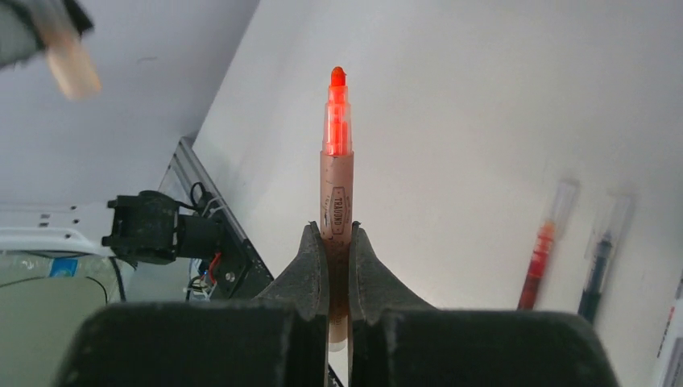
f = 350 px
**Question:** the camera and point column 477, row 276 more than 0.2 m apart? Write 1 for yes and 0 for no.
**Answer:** 1

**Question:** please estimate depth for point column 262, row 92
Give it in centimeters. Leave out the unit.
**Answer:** 55.0

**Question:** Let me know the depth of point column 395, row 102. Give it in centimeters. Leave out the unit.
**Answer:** 36.3

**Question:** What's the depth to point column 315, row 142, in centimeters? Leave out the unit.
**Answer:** 43.7

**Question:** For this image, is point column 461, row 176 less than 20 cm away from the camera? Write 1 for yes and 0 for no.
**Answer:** 0

